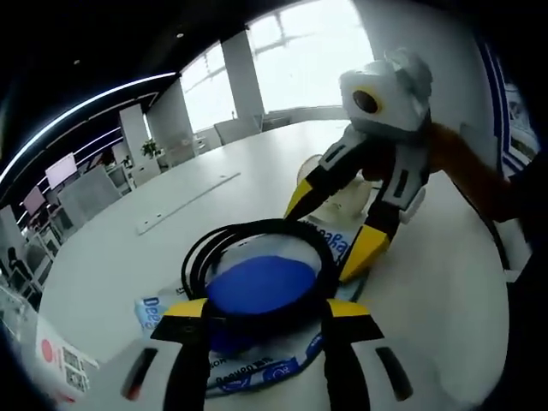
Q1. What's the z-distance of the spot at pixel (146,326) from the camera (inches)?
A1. About 4.3 in

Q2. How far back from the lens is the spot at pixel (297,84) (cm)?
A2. About 208.6 cm

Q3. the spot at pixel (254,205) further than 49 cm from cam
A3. No

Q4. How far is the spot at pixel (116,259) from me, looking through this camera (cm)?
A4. About 24.7 cm

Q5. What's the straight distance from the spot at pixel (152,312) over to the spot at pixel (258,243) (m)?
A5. About 0.131 m

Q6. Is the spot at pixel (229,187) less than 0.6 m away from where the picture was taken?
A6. Yes

